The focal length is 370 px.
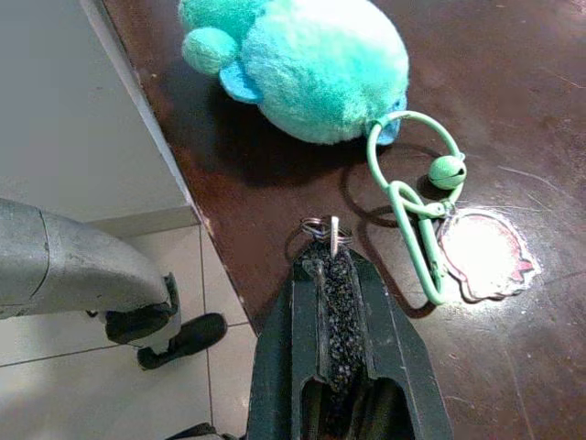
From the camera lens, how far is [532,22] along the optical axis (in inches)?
7.83

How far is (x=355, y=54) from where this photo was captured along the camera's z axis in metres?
0.129

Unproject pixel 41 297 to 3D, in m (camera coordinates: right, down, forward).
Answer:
(-0.233, 0.075, 0.343)

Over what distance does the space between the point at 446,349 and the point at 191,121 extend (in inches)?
5.45

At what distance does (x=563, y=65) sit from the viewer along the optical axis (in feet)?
0.608

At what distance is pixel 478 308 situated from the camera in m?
0.130

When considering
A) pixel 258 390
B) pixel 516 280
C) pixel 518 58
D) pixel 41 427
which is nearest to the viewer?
pixel 258 390

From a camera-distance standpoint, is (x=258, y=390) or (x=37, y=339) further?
(x=37, y=339)

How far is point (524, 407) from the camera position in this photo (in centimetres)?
11.6

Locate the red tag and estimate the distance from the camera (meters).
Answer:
(484,254), 0.139 meters

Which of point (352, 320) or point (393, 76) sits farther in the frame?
point (393, 76)

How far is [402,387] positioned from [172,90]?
16.4 centimetres

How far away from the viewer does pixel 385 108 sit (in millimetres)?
143

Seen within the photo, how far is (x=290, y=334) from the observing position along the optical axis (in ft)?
0.250

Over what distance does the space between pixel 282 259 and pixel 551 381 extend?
9.6cm

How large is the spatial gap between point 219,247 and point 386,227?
2.54 inches

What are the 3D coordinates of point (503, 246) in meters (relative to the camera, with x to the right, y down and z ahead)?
(0.080, 0.012, 0.141)

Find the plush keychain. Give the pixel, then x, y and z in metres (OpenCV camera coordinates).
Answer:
(302, 69), at (0.003, -0.050, 0.127)

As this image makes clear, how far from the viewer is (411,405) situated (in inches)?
2.48
